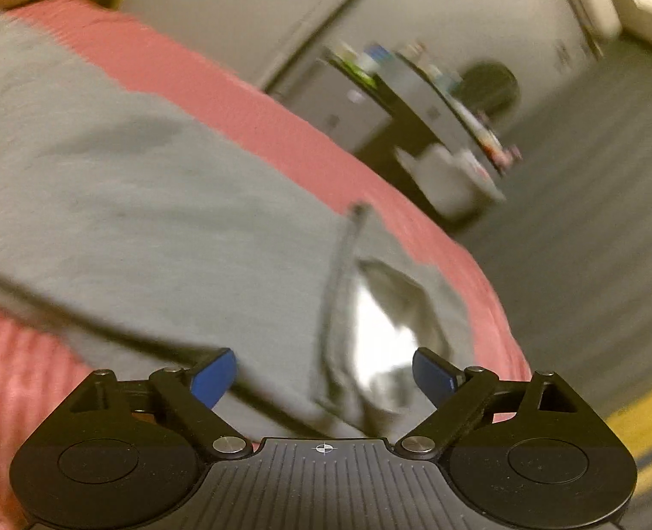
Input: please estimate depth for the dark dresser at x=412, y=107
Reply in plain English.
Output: Its depth is about 4.6 feet.
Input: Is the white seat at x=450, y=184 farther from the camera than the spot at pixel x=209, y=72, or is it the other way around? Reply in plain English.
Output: The more distant is the white seat at x=450, y=184.
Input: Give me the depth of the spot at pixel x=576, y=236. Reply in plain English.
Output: Estimated at 3.9 feet.
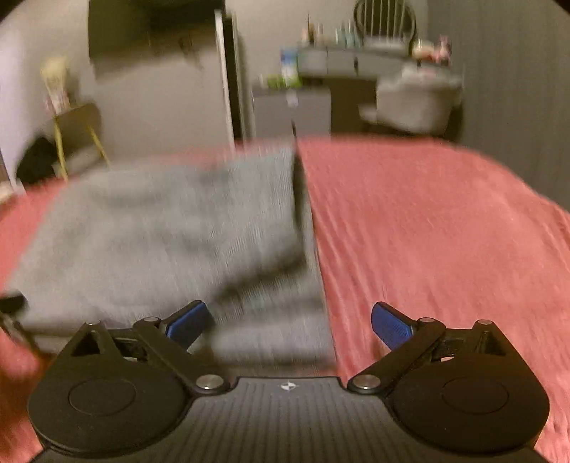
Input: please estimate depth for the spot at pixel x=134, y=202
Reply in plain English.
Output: Its depth is about 0.9 feet.
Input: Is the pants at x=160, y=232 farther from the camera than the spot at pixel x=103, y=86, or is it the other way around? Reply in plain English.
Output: The more distant is the spot at pixel x=103, y=86.
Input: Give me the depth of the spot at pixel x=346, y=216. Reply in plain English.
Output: Estimated at 1.0 feet.
